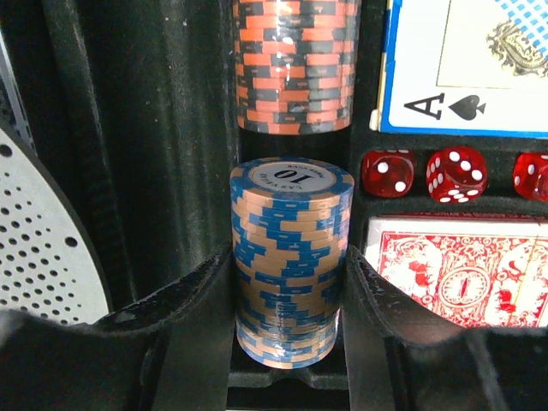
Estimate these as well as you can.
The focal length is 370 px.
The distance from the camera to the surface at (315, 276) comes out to 4.5 inches.
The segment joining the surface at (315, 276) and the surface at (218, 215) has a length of 2.6 inches.
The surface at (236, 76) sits 4.7 inches from the camera.
